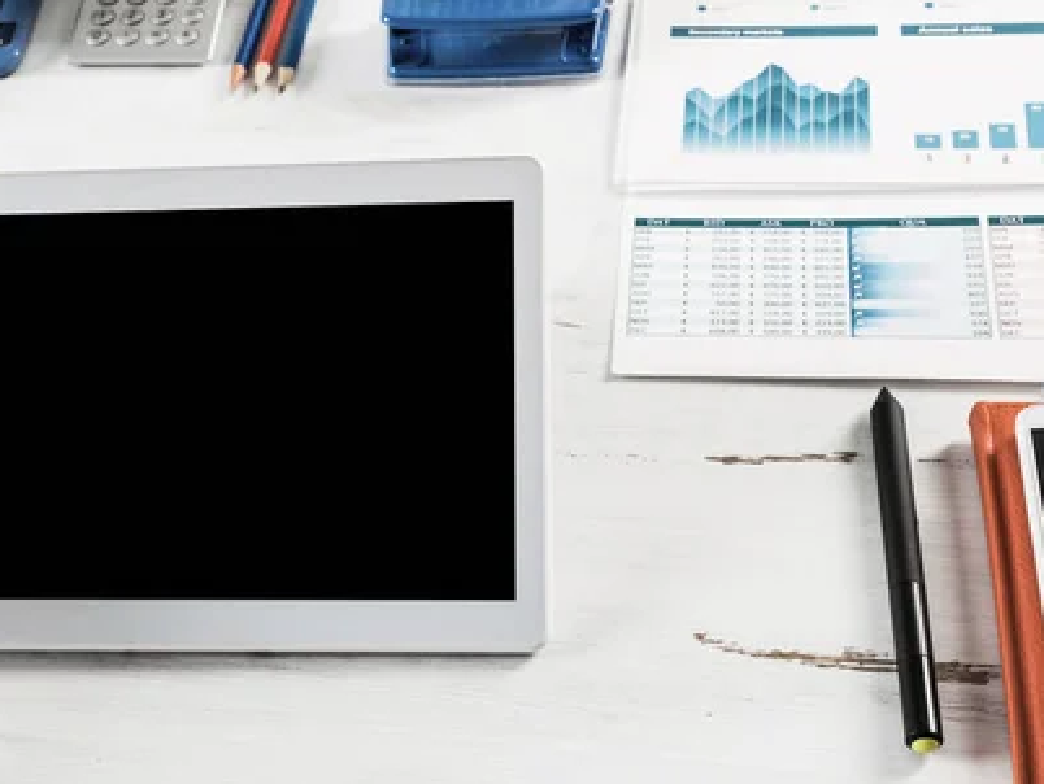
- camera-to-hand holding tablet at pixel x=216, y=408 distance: 1112 millimeters
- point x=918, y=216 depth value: 1170 millimeters
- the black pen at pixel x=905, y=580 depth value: 1059 millimeters
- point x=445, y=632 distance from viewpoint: 1069 millimeters
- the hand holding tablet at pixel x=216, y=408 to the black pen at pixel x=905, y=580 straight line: 284 millimeters
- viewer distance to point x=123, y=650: 1088 millimeters
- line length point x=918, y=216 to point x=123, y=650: 391 millimeters
